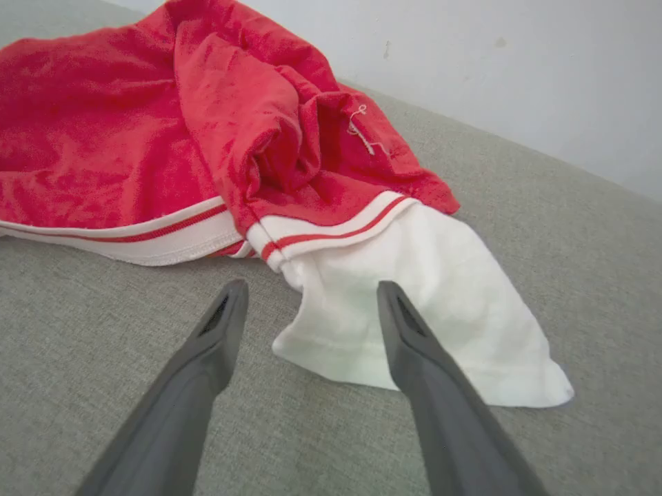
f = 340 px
Q: Does point [233, 196] appear closer to the camera than point [207, 78] in this picture? Write 1 for yes and 0 for no.
A: 1
Q: How far do you reckon point [173, 380] is from point [242, 107]?
A: The real-world distance between point [173, 380] and point [242, 107] is approximately 166 millimetres.
Q: depth of point [502, 409]
A: Point [502, 409] sits 151 millimetres from the camera.
Q: How far into the scene is point [452, 377], counting from the camera?
A: From where the picture was taken, point [452, 377] is about 74 millimetres away.
Q: Is point [87, 437] more in the foreground than point [242, 107]? Write 1 for yes and 0 for no.
A: 1
Q: Tell me the distance between the camera and point [173, 380].
A: Judging by eye, point [173, 380] is 71 millimetres from the camera.
